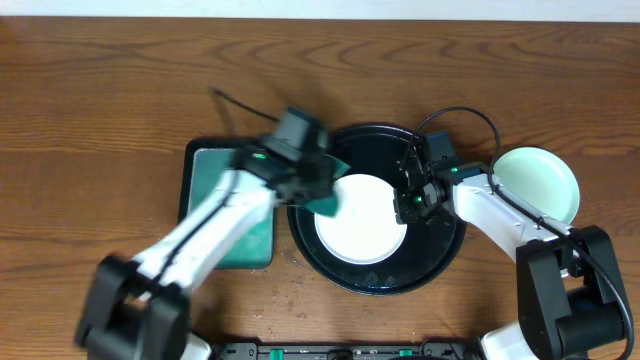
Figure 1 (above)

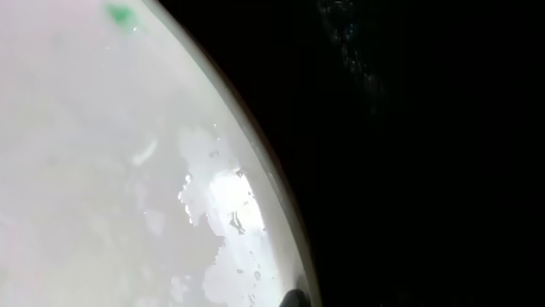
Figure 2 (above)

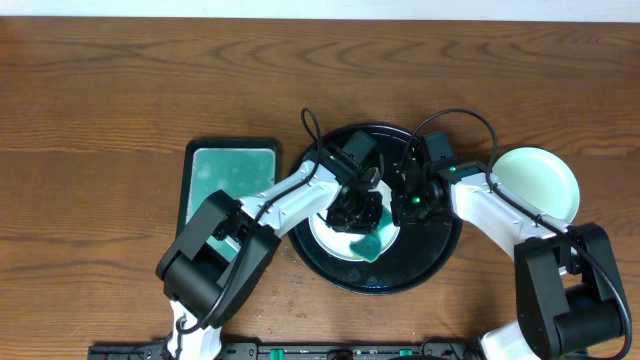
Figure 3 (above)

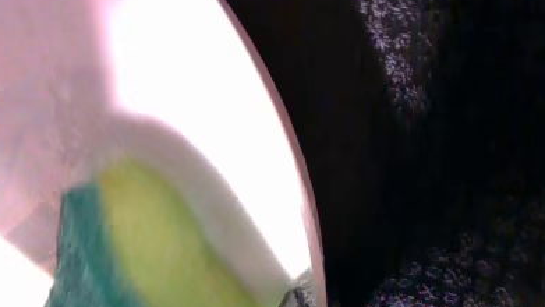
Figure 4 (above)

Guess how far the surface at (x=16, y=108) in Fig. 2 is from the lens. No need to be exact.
0.10 m.
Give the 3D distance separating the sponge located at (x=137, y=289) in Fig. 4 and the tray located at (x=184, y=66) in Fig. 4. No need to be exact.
0.06 m.
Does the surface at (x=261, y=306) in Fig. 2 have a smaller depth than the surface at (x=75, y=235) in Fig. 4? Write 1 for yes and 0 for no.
1
